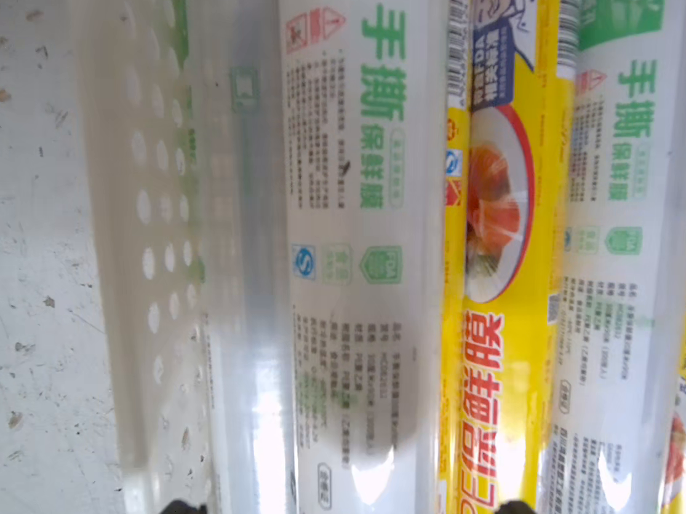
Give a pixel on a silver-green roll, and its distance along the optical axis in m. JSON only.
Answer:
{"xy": [354, 240], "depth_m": 0.106}

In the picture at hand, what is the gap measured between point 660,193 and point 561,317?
0.054 m

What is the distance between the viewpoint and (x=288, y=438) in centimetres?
14.8

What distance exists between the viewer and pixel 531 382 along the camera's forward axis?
6.16 inches

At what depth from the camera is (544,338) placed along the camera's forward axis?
0.156 meters

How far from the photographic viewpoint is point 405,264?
0.109 meters

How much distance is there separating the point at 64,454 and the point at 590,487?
0.235 meters

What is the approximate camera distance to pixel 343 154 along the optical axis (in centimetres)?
10.5

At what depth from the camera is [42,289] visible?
0.599 feet

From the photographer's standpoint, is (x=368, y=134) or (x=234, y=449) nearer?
(x=368, y=134)

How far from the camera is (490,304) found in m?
0.159

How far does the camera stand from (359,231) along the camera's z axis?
0.106 m

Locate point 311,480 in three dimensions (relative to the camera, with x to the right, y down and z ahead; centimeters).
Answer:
(-0.9, 6.3, 12.0)

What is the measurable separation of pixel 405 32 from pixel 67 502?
0.236 m

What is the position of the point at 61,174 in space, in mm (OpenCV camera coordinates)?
(-119, -32, 178)

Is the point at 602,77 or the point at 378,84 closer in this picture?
the point at 378,84

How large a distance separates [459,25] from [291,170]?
0.079m
